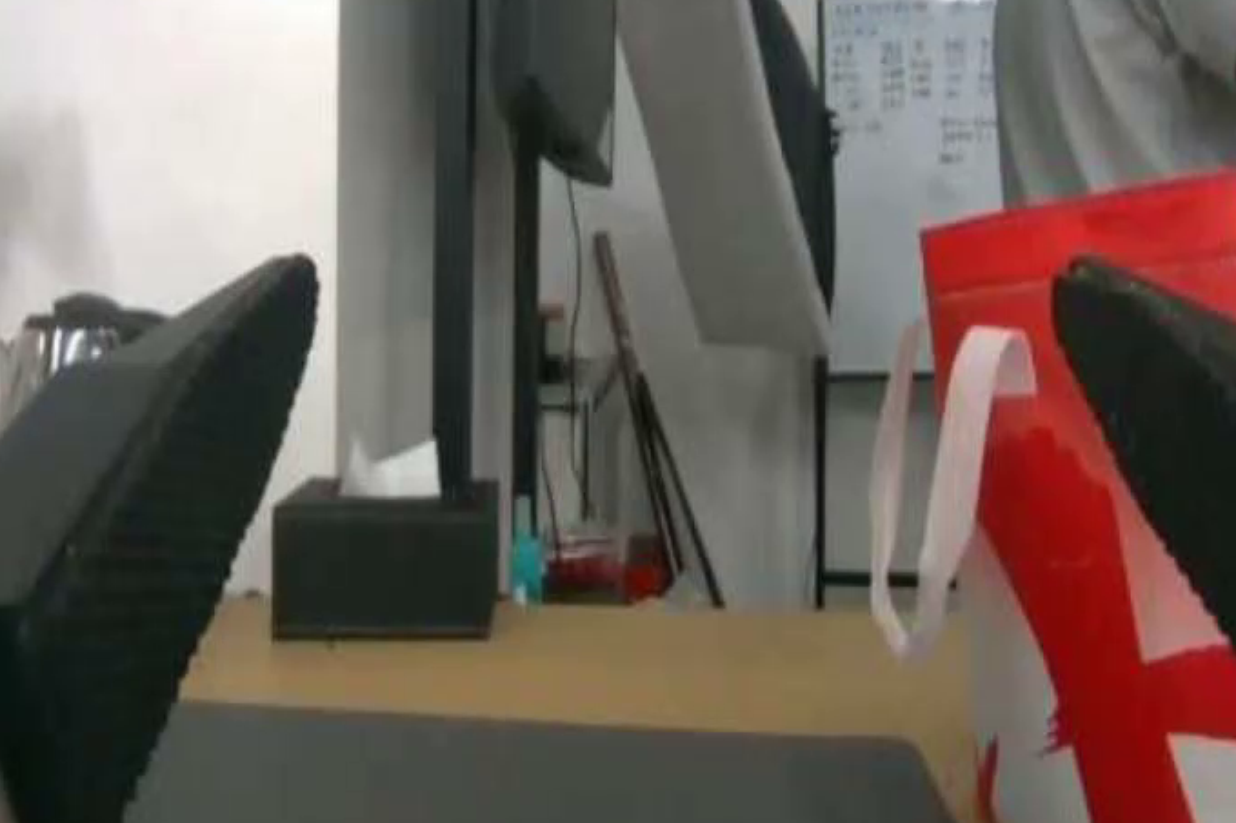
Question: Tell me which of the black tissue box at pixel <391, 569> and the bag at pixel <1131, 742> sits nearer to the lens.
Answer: The bag, by the look of it.

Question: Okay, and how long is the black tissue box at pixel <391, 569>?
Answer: It's 8.1 inches long.

